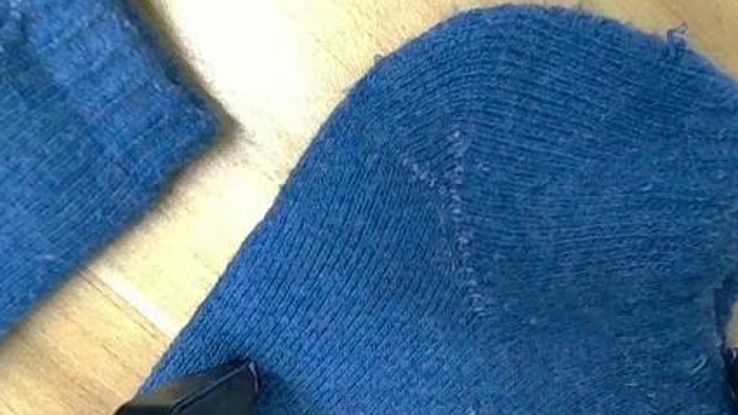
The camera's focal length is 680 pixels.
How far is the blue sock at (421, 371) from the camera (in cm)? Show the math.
Physical size: about 8.1 cm
Edge pixels: (172, 345), (730, 405)
Size in pixels = sqrt((730 - 172)^2 + (405 - 345)^2) = 561 px
Depth = focal length * physical size / size in pixels = 680 * 8.1 / 561 = 9.8 cm
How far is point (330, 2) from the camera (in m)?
0.10
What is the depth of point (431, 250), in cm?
9.7
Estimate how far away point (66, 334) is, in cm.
10.9
